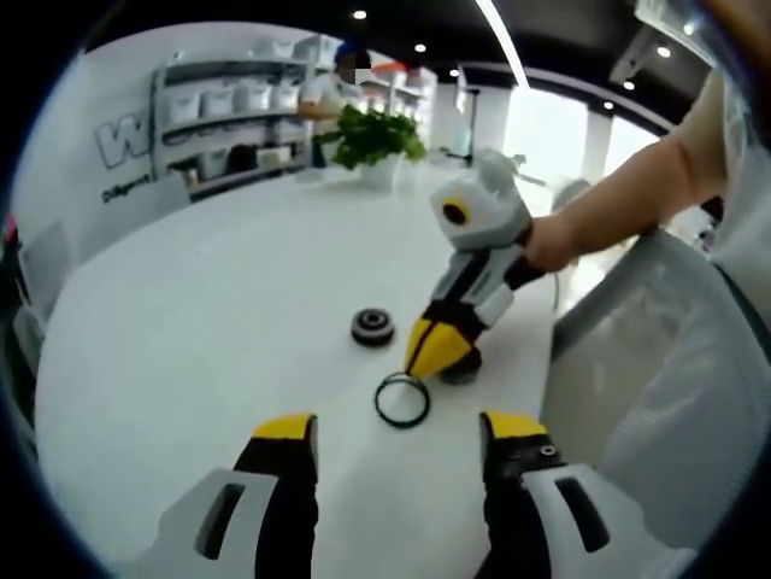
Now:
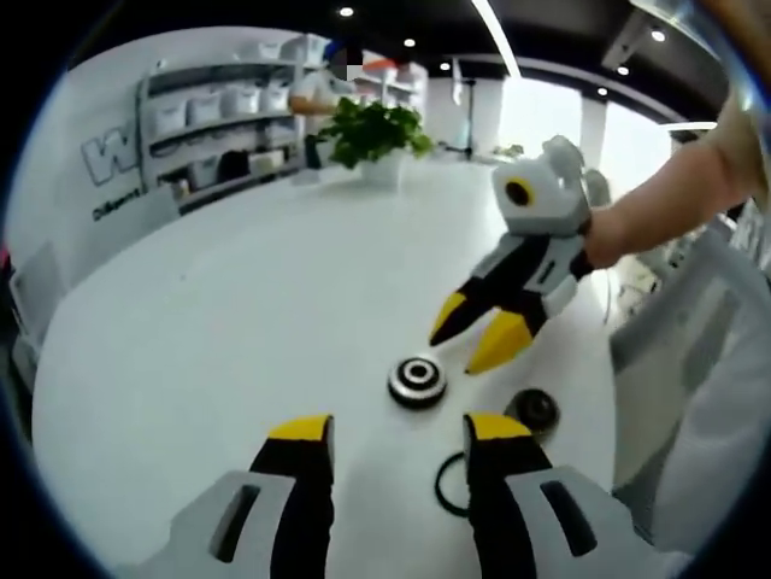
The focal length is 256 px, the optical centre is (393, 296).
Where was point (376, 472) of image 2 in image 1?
[335, 387]
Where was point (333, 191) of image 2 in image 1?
[334, 189]
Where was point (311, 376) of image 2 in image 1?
[298, 324]
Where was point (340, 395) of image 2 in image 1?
[318, 336]
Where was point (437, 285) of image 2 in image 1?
[407, 268]
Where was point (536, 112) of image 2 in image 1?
[541, 123]
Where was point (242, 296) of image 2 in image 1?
[250, 269]
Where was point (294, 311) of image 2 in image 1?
[291, 281]
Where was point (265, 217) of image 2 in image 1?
[271, 209]
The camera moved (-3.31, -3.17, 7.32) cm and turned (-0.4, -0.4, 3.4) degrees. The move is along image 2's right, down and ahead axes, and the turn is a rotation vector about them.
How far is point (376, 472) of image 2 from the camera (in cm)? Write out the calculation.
In image 1: (335, 387)
Lens distortion: too large to triangulate
Depth ≈ 13.5 cm
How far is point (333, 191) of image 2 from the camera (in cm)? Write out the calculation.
In image 1: (334, 189)
Lens distortion: too large to triangulate
Depth ≈ 74.1 cm
